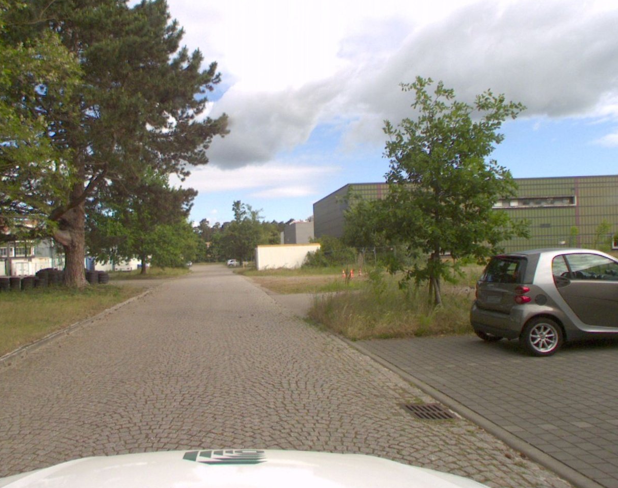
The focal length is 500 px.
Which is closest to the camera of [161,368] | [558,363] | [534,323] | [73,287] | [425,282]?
[161,368]

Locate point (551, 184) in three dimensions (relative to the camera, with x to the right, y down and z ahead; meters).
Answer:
(29.45, -7.19, 69.79)

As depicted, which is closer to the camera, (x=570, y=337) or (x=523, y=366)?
(x=523, y=366)

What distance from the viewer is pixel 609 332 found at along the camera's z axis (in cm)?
826

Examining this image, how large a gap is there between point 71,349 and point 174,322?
389 cm

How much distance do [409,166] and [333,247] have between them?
38734mm

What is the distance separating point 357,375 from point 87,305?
450 inches

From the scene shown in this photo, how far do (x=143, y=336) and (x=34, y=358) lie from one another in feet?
7.59

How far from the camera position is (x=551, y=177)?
69.8m

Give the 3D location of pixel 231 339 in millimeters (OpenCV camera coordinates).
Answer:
(-1566, 1860, 9596)

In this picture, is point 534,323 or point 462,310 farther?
point 462,310

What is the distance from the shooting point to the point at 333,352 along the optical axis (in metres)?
8.41

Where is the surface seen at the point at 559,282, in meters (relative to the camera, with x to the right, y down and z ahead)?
(3.59, 0.58, 8.20)

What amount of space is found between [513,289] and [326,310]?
16.4 ft

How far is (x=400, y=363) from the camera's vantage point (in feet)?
25.3

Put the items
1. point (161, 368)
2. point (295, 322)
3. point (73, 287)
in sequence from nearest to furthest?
point (161, 368)
point (295, 322)
point (73, 287)

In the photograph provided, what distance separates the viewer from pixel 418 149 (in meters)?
12.4

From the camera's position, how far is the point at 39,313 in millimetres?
11723

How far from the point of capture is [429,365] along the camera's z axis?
756 cm

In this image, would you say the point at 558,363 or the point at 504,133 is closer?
the point at 558,363

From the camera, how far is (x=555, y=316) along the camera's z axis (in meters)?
8.23

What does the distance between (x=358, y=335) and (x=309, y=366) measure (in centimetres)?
298

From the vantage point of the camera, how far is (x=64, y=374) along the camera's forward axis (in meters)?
6.64
